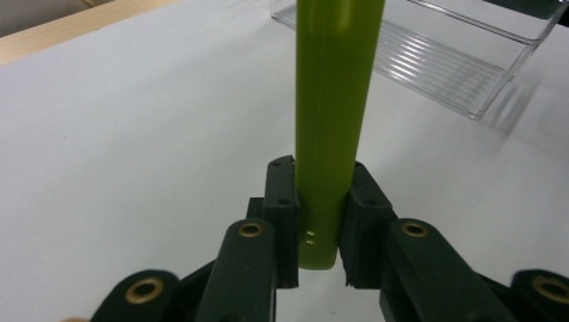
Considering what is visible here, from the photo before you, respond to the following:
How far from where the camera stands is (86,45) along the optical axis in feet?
1.022

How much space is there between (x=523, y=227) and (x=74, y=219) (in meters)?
0.297

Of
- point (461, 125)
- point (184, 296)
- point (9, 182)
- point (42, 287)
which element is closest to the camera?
point (184, 296)

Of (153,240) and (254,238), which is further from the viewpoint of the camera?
(153,240)

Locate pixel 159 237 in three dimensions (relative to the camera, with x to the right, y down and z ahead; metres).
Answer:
(-0.078, 0.047, 0.189)

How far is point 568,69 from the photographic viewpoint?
0.318 metres

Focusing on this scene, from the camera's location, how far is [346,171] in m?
0.080

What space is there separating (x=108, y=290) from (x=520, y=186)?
285 millimetres

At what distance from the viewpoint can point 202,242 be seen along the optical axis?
0.188 metres

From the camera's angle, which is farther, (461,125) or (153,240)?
(461,125)

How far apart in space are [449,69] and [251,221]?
0.311 metres

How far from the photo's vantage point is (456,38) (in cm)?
34.7

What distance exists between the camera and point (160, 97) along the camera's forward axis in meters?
0.268

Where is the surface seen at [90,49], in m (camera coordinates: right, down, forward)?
(-0.196, -0.112, 0.307)

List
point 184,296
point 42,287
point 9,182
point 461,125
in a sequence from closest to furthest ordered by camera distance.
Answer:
point 184,296, point 42,287, point 9,182, point 461,125

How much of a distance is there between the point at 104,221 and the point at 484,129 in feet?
0.994

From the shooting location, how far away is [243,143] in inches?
9.42

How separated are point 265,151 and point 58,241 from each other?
0.471ft

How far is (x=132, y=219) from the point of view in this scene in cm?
19.6

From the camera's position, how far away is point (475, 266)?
18.6cm

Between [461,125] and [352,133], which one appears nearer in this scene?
[352,133]

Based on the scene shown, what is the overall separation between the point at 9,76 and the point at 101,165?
0.501 ft

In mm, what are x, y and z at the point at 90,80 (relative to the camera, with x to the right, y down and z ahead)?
(-177, -74, 278)
